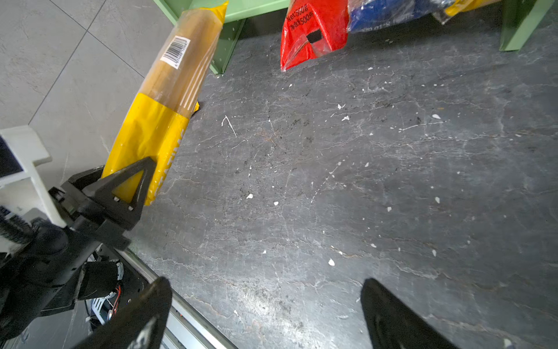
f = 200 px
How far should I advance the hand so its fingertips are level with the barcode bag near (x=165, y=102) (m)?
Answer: 0.205 meters
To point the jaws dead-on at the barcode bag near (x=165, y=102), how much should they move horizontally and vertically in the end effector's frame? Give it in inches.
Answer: 5.0 inches left / 2.0 inches up
